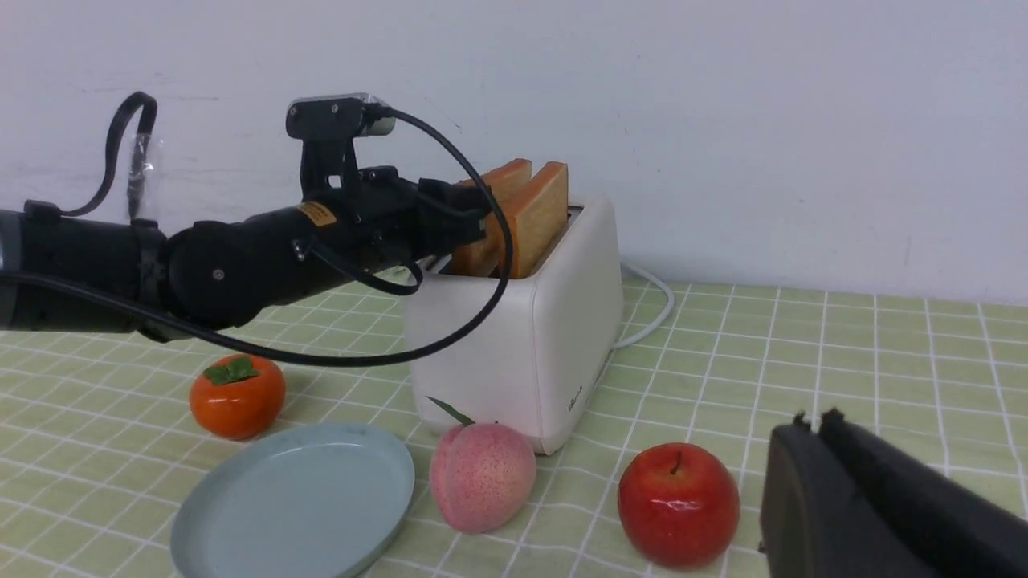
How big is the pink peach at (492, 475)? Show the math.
Actual span ≈ 7.8 cm
Opposite edges: (430, 485), (537, 468)
Apparent span = √((537 − 430)² + (485 − 468)²) = 108 px
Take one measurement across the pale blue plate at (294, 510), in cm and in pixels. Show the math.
Actual span ≈ 18.7 cm
Opposite edges: (185, 500), (410, 500)
Apparent span = 410 − 185 = 225 px
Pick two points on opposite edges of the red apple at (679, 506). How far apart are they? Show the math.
Actual span ≈ 7.8 cm
Opposite edges: (618, 506), (739, 506)
Apparent span = 739 − 618 = 121 px
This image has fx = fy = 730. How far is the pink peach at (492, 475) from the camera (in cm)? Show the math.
Depth = focal length × actual span ÷ apparent span = 730 × 7.8 ÷ 108 = 52.7 cm
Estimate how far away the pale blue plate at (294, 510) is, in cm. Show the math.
Depth = focal length × actual span ÷ apparent span = 730 × 18.7 ÷ 225 = 60.7 cm
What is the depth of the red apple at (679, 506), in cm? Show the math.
Depth = focal length × actual span ÷ apparent span = 730 × 7.8 ÷ 121 = 47.1 cm
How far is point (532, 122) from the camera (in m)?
0.835
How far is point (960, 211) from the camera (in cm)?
71.7
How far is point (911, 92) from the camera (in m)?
0.682
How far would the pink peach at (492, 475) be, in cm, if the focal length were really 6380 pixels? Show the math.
Depth = focal length × actual span ÷ apparent span = 6380 × 7.8 ÷ 108 = 460.8 cm
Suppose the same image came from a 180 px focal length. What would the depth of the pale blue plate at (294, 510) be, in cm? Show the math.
Depth = focal length × actual span ÷ apparent span = 180 × 18.7 ÷ 225 = 15.0 cm
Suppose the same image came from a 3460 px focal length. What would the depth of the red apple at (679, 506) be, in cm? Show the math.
Depth = focal length × actual span ÷ apparent span = 3460 × 7.8 ÷ 121 = 223.0 cm
